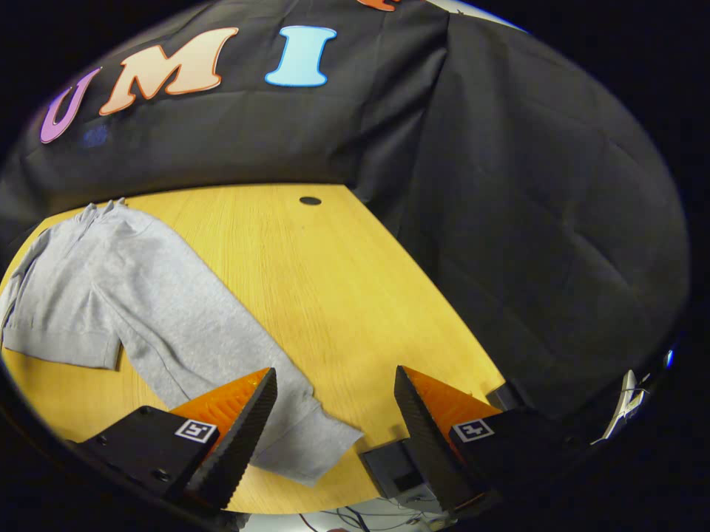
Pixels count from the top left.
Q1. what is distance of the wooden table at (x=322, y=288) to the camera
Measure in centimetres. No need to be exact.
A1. 34

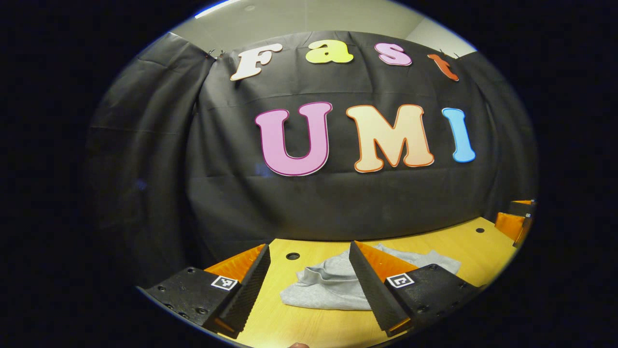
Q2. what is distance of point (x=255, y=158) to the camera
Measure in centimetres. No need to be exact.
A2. 64

